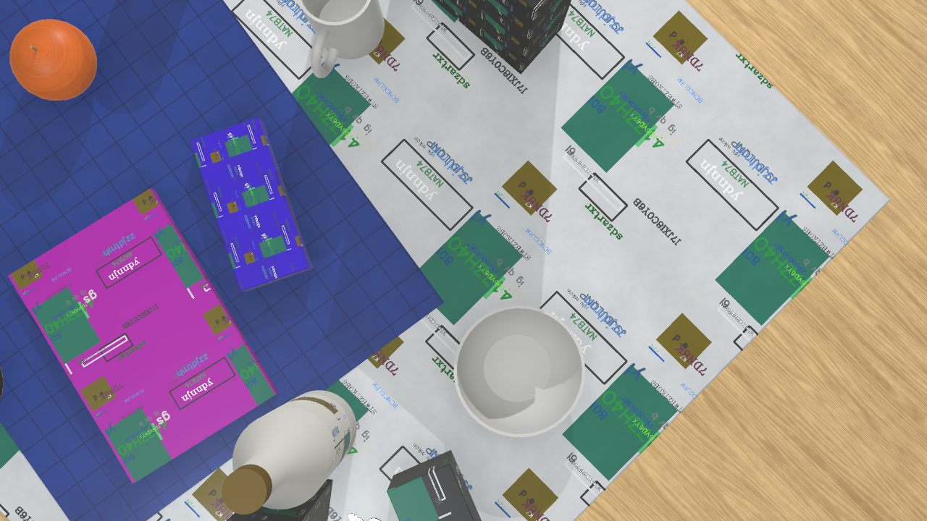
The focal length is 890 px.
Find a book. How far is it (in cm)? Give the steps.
Position in the image: (143, 335)
Endpoints: (79, 232), (205, 438)
Apparent size = √((205 - 79)² + (438 - 232)²) = 241 px
Actual size ≈ 24.2 cm
Distance from the camera = focal length · actual size / apparent size = 890 · 24.2 / 241 = 89.4 cm
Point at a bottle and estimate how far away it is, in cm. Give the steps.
Position in the image: (289, 453)
Endpoints: (249, 424), (323, 483)
Apparent size = √((323 - 249)² + (483 - 424)²) = 95 px
Actual size ≈ 7.4 cm
Distance from the camera = focal length · actual size / apparent size = 890 · 7.4 / 95 = 69.3 cm
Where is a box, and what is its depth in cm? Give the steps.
Position in the image: (250, 205)
Endpoints: (225, 128), (276, 280)
Apparent size = √((276 - 225)² + (280 - 128)²) = 160 px
Actual size ≈ 16.0 cm
Distance from the camera = focal length · actual size / apparent size = 890 · 16.0 / 160 = 89.0 cm
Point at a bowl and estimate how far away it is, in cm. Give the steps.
Position in the image: (519, 371)
Endpoints: (519, 305), (519, 436)
Apparent size = 436 - 305 = 131 px
Actual size ≈ 12.6 cm
Distance from the camera = focal length · actual size / apparent size = 890 · 12.6 / 131 = 85.6 cm
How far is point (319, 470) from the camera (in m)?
0.691
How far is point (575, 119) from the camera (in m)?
0.905
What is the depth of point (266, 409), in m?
0.890
